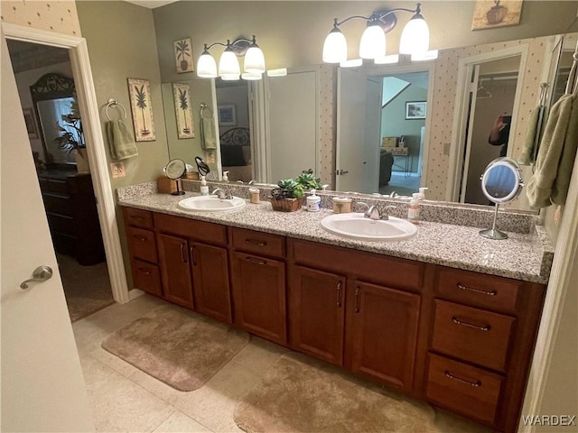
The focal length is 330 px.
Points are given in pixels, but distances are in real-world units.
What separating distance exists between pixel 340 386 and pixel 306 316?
0.43 metres

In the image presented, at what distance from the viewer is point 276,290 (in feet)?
6.44

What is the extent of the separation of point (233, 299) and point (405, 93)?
166cm

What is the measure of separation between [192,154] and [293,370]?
1.93 m

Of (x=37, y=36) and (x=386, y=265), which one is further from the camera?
(x=37, y=36)

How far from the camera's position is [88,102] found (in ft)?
7.71

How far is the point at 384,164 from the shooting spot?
2.07 meters

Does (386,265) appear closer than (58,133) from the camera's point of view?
Yes

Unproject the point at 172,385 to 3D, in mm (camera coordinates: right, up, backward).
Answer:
(-667, -966, -1897)

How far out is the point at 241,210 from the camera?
7.39 ft

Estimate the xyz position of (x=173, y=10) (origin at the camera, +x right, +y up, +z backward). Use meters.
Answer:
(-0.90, 1.61, -2.59)

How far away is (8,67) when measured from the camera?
107 centimetres

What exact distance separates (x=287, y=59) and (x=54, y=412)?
2.26 metres

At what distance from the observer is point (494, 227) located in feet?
5.46

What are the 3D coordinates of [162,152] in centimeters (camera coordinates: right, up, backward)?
(-112, 56, -294)

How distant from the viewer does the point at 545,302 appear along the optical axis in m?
1.22

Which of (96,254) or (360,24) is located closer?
(360,24)

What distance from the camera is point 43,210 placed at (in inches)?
46.6

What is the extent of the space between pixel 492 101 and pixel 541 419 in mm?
1427

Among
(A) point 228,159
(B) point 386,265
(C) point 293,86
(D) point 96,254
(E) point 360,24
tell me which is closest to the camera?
(B) point 386,265

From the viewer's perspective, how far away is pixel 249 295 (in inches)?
82.9

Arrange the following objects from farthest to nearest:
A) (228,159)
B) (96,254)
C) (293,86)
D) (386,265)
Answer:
(96,254), (228,159), (293,86), (386,265)

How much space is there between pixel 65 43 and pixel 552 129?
2700mm
